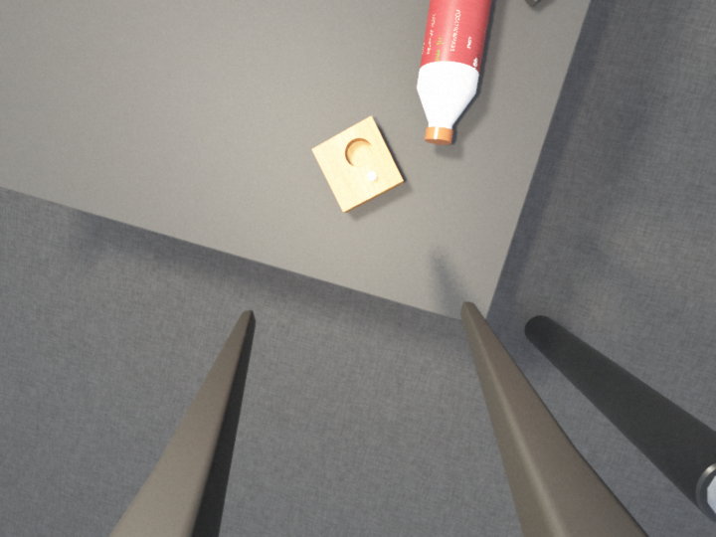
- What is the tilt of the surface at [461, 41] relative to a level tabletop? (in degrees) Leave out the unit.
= 12
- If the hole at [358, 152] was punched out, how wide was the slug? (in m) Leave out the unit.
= 0.034
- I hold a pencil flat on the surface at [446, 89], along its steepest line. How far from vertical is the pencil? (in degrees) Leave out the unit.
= 62
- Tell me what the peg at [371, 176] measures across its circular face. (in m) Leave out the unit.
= 0.010
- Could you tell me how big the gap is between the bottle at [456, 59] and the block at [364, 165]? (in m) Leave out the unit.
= 0.041
